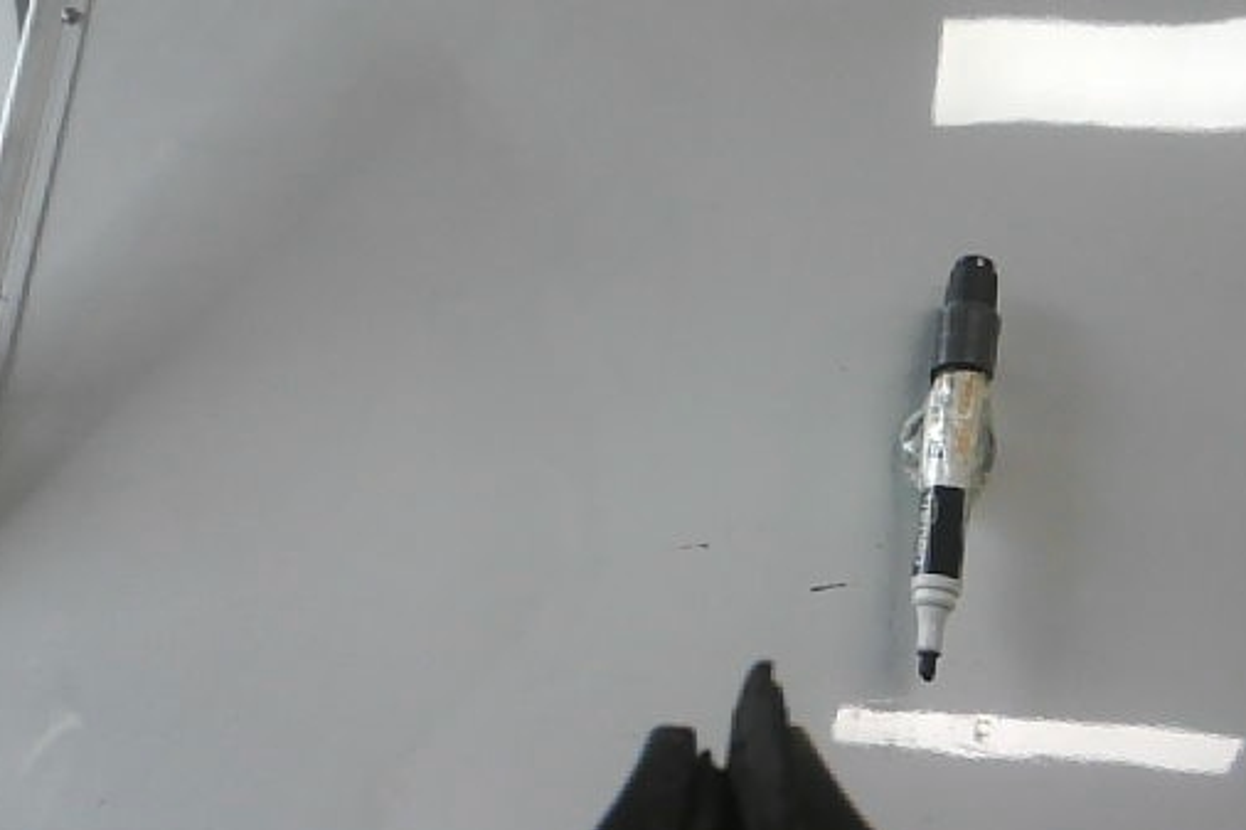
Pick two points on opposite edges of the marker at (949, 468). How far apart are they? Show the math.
Physical span ≈ 2.1 cm
Edges: (920, 466), (986, 471)
Span in pixels = √((986 − 920)² + (471 − 466)²) = 66 px
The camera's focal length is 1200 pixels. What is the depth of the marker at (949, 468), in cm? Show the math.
Distance from the camera = focal length × physical span ÷ span in pixels = 1200 × 2.1 ÷ 66 = 38.2 cm
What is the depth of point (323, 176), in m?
0.42
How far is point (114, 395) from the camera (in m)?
0.40
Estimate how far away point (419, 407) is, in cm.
39.8
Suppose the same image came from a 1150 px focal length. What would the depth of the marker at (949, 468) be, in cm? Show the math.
Distance from the camera = focal length × physical span ÷ span in pixels = 1150 × 2.1 ÷ 66 = 36.6 cm
